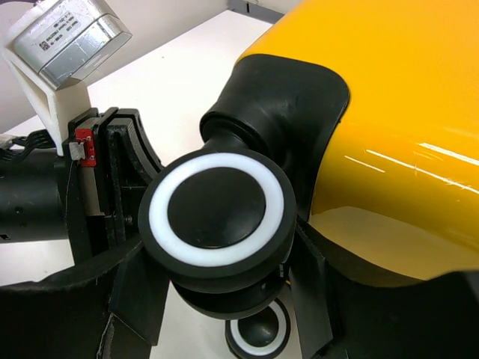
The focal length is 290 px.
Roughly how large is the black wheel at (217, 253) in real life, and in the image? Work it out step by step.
Physical size ≈ 6.4 cm
Edges: (217, 152), (217, 317)
Apparent size = 317 - 152 = 165 px
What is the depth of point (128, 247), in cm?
9.6
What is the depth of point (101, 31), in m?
0.143
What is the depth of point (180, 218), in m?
0.097
